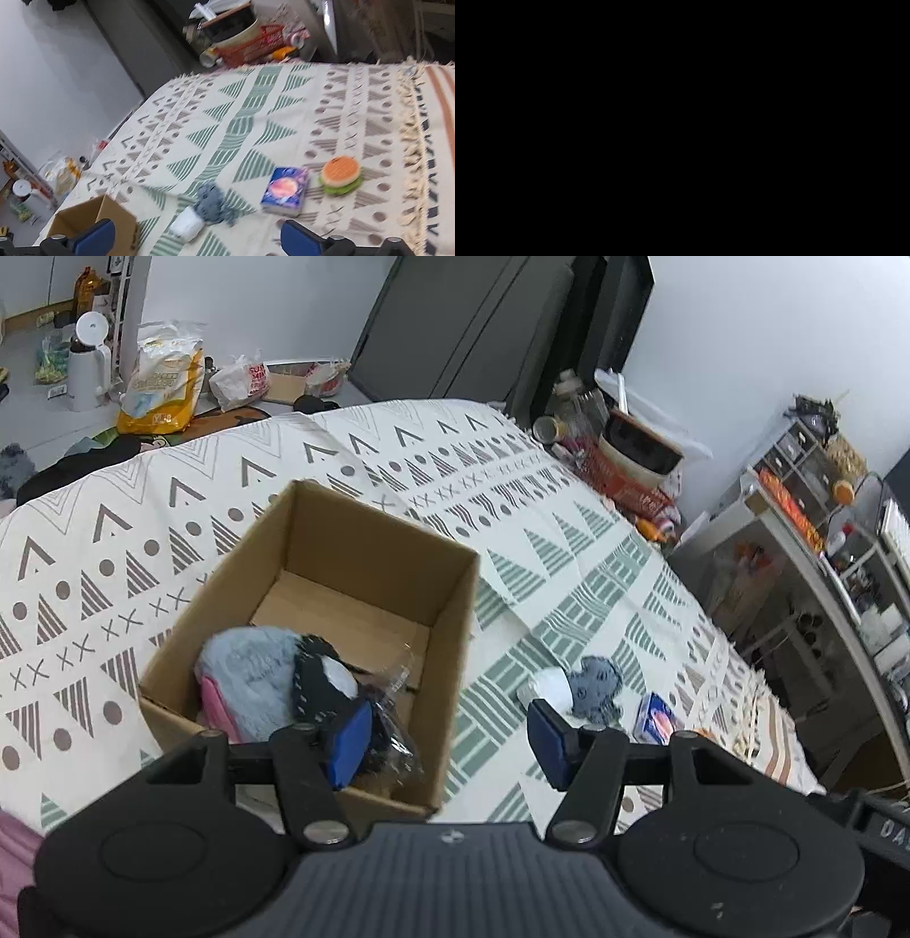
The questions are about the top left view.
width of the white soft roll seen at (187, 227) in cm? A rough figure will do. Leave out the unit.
4
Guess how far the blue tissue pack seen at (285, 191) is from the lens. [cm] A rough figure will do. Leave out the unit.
33
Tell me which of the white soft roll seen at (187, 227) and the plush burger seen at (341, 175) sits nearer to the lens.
plush burger
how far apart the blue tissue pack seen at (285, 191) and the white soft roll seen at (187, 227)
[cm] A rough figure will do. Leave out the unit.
14
